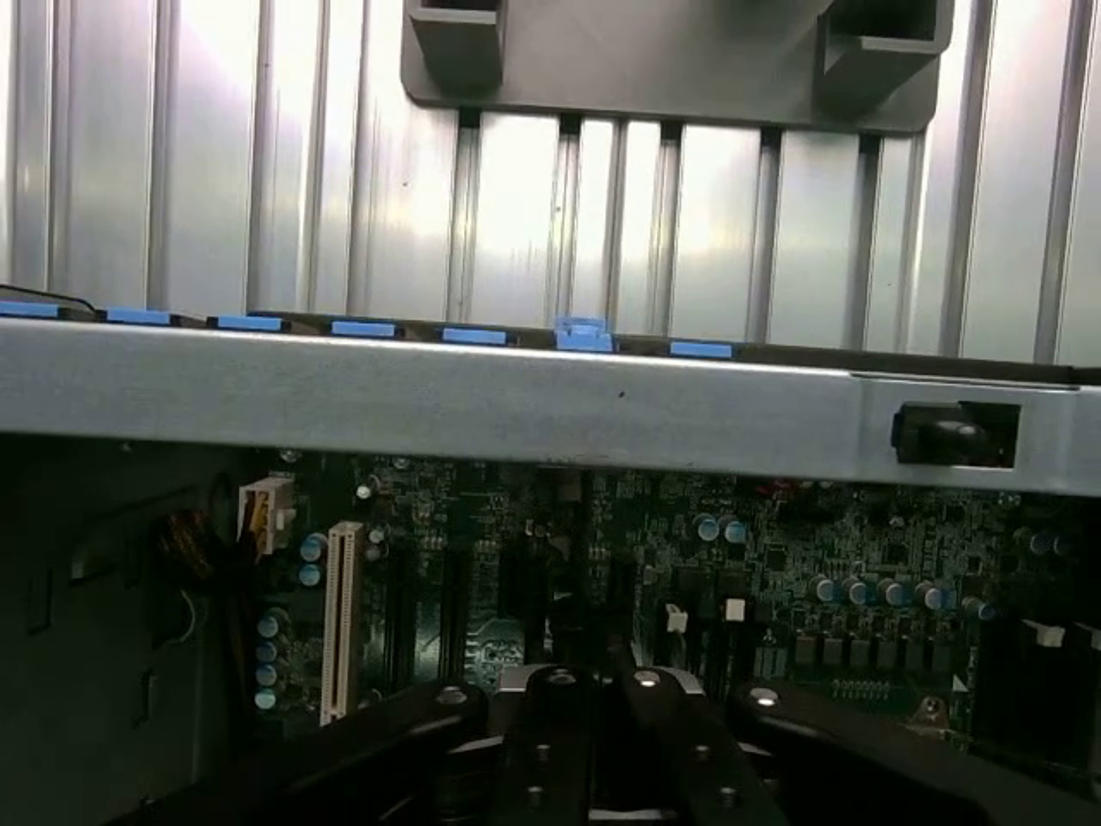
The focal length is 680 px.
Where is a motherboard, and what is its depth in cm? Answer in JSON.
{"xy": [862, 594], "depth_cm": 24.9}
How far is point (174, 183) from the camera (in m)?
0.260
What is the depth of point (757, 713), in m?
0.099
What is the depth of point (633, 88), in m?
0.260
